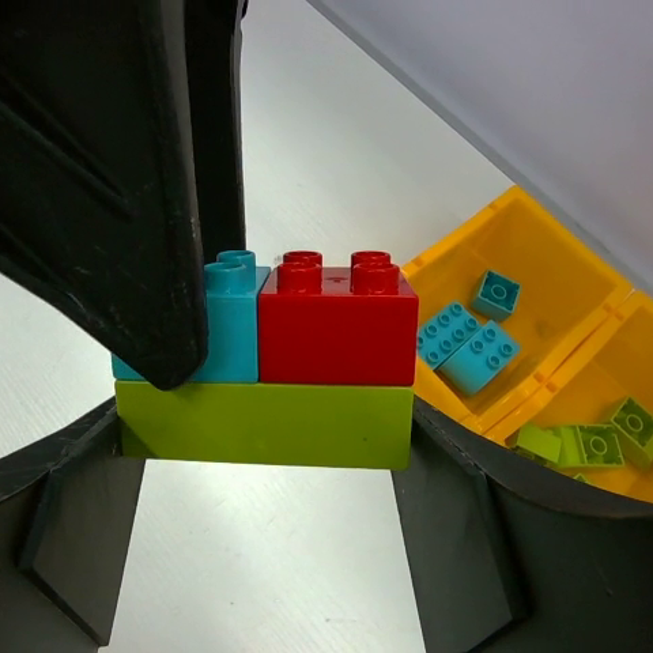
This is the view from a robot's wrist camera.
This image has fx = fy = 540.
Q1. What is the length of the long lime green brick seen at (212, 422) at its widest or tallest, whichever is longer in cm? Reply in plain English.
A1. Roughly 6.3 centimeters.

Q2. How far does the long lime green brick seen at (212, 422) lie from the point of view of this shot in cm? Reply in plain English.
A2. It's about 11.6 centimeters away.

